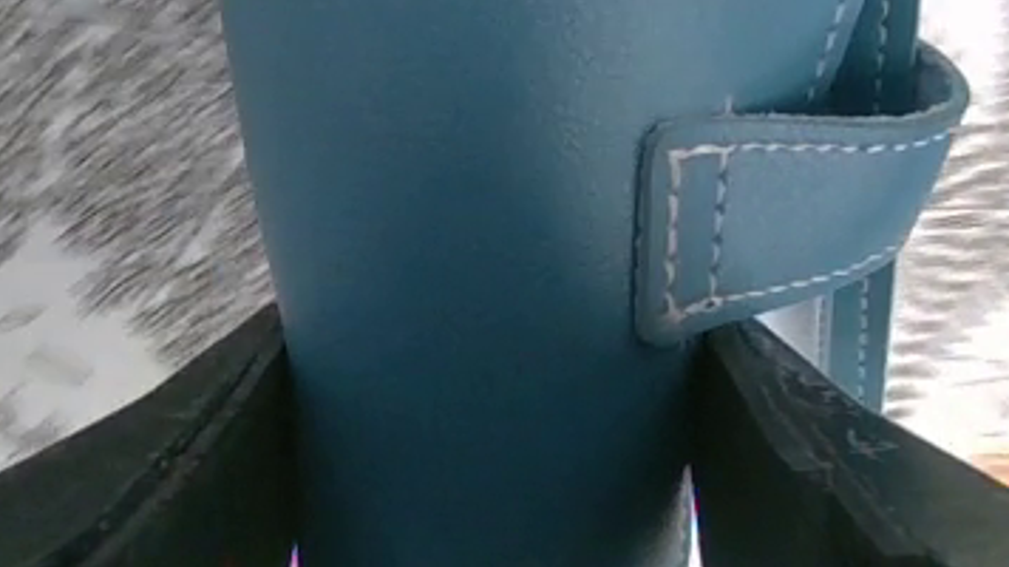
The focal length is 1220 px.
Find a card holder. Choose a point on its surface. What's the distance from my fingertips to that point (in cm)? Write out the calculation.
Where the fingertips would meet: at (506, 337), depth ≈ 14.9 cm
Card holder: at (565, 58), depth ≈ 10.6 cm
Ahead = object depth − fingertip depth = 10.6 − 14.9 = -4.3 cm
Right of the fingertips ≈ 0.6 cm
Down from the fingertips ≈ -3.0 cm
Distance = √(ahead² + right² + down²) = √((-4.3)² + 0.6² + (-3.0)²) = 5.3 cm
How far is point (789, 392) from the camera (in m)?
0.11
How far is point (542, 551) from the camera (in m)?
0.12
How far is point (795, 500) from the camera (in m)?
0.09
